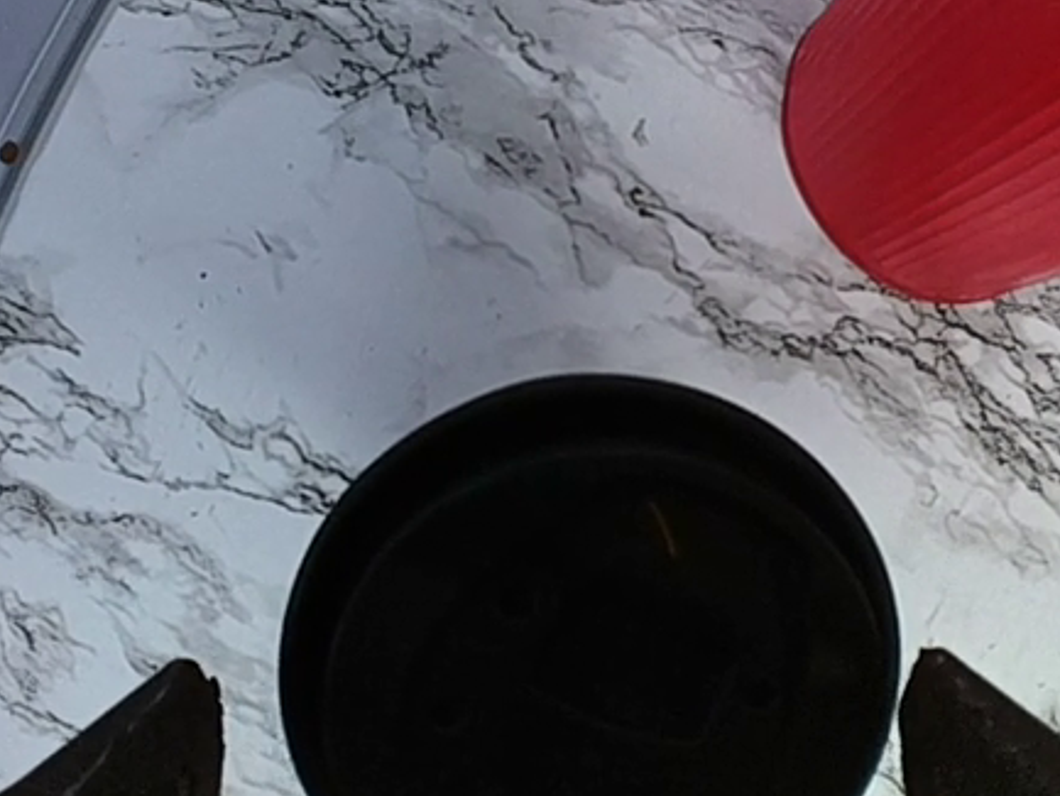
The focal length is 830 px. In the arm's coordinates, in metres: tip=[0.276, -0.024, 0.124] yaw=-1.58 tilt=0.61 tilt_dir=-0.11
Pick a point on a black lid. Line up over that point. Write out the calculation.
Black lid: pixel (593, 620)
Spot straight below the gripper: (558, 708)
Error right in the picture ≈ 0.005 m
Error up in the picture ≈ 0.012 m
Picture right, in the arm's axes = (cos(yaw), sin(yaw)) = (cos(-1.58), sin(-1.58)) = (-0.009, -1.000)
Picture up, in the arm's axes = (-sin(yaw), cos(yaw)) = (1.000, -0.009)
Move = error right · picture right + error up · picture up = 0.005 · (-0.009, -1.000) + 0.012 · (1.000, -0.009) = (0.012, -0.005) m
New position = tip + move = (0.276, -0.024) + (0.012, -0.005) = (0.288, -0.029) m
Distance to move = √(0.012² + (-0.005)²) = 0.013 m
Lined up before moving (within 0.02 m)? 0.013 < 0.02, so yes
